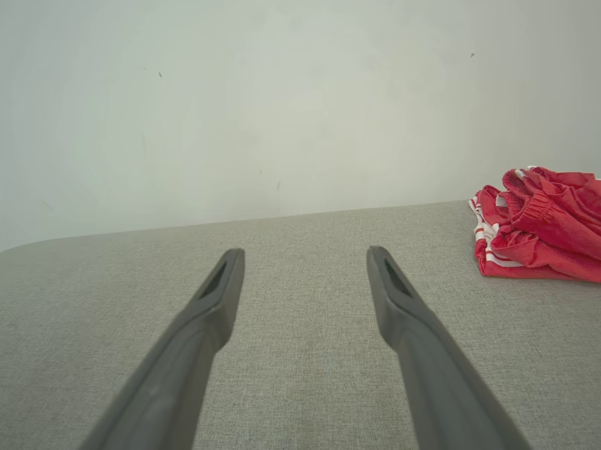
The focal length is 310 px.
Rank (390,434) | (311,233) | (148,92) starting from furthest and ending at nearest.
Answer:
1. (148,92)
2. (311,233)
3. (390,434)

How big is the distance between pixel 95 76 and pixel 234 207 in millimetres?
364

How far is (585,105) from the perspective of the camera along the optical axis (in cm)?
53.4

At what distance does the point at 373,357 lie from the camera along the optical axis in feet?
0.722

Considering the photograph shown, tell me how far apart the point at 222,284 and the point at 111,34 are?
0.704m

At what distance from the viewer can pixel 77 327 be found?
0.982ft

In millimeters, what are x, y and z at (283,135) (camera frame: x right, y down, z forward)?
(-33, -179, 627)

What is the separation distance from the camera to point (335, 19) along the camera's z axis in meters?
0.539

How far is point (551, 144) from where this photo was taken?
56.7 centimetres

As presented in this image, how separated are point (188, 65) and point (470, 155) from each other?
0.567m

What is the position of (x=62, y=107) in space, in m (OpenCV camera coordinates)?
(-0.493, -0.243, 0.661)

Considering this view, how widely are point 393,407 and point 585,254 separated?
0.750 feet

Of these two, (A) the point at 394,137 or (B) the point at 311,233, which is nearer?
(B) the point at 311,233

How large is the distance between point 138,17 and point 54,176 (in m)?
0.410

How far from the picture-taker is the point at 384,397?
0.632ft

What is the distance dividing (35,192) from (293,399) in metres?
0.862

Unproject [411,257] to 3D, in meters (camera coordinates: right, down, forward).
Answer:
(0.121, 0.035, 0.326)

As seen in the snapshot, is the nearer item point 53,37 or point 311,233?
point 311,233

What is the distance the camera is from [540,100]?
0.542 meters

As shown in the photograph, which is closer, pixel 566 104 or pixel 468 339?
pixel 468 339

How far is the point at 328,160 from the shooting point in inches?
25.01

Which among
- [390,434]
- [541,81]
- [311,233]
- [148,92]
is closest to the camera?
[390,434]

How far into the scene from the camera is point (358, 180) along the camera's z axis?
2.114 ft
